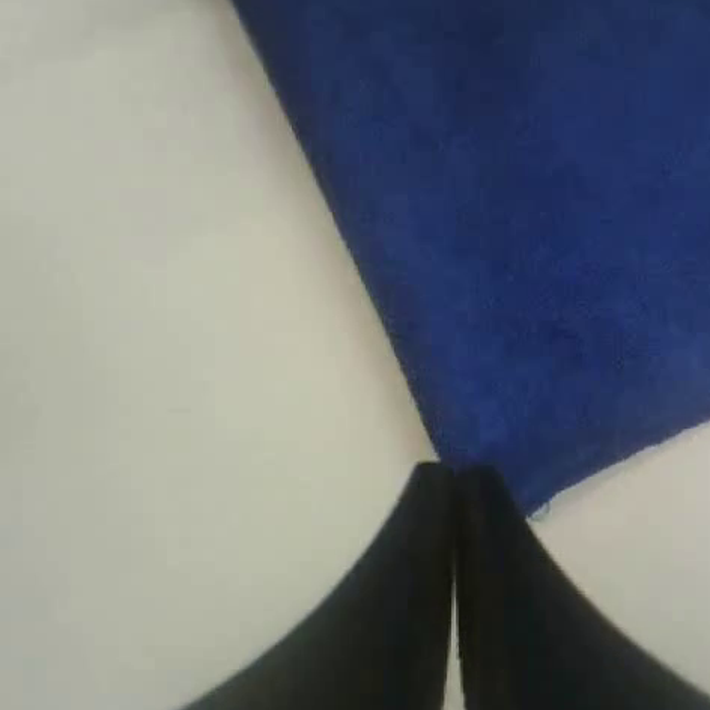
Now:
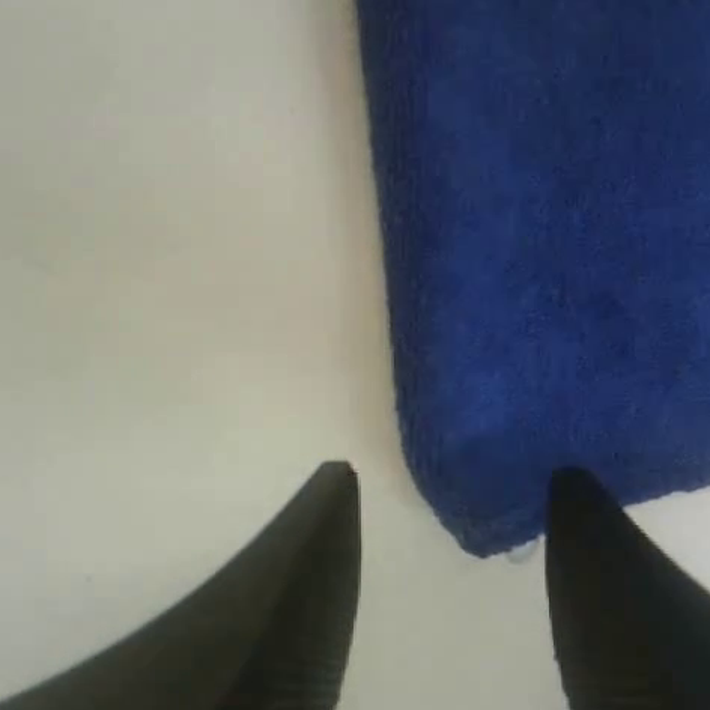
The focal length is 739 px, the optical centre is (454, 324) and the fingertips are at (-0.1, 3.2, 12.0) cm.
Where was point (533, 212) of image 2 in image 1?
[480, 288]
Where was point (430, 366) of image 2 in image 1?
[443, 406]
